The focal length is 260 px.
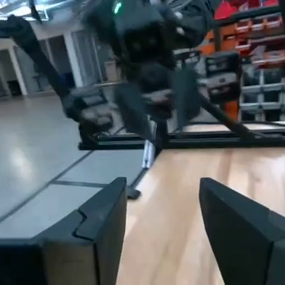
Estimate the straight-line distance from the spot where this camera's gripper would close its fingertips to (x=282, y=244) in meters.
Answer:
0.058

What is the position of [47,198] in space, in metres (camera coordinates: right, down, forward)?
(-0.874, 0.515, 2.336)

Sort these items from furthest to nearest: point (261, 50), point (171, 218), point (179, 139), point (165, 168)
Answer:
point (261, 50)
point (179, 139)
point (165, 168)
point (171, 218)

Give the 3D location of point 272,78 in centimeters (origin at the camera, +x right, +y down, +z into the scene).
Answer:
(98.9, -49.1, 195.6)

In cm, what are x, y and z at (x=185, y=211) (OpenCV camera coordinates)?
(7.4, 11.8, 44.1)

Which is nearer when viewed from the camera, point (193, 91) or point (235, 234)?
point (235, 234)

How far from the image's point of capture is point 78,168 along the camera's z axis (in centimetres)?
285.6

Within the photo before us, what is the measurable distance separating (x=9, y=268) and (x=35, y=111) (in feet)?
19.047

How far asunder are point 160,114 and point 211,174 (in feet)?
0.948

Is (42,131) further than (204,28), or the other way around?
(42,131)

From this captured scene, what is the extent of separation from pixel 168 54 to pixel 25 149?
3.949m

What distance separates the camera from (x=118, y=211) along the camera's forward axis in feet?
0.266

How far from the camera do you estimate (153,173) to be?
594mm

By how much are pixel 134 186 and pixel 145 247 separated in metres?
0.184

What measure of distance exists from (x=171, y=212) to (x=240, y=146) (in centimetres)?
28.8

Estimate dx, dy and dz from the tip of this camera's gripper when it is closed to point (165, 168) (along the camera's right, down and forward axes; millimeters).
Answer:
(46, 42, 495)

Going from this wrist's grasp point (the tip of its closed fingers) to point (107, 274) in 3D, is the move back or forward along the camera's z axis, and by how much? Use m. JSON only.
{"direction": "back", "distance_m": 0.039}

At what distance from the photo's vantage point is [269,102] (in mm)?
1987

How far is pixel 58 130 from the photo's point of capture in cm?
444.9

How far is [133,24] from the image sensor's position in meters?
0.258

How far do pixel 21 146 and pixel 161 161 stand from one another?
12.720 ft

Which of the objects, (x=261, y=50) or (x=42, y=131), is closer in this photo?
(x=261, y=50)

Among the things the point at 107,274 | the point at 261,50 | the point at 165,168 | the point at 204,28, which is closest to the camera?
the point at 107,274

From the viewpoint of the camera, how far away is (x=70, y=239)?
0.057 metres

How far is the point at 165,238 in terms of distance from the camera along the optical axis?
1.274 feet

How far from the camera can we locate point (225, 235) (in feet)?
0.264

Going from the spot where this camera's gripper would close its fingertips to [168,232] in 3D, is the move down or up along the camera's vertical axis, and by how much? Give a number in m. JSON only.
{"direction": "down", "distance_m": 0.122}
